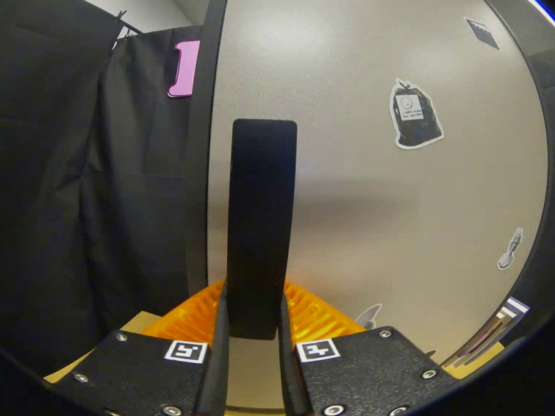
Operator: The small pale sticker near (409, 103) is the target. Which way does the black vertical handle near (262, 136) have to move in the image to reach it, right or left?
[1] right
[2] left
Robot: 1
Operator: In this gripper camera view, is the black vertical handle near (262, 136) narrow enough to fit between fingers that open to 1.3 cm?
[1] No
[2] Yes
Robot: 1
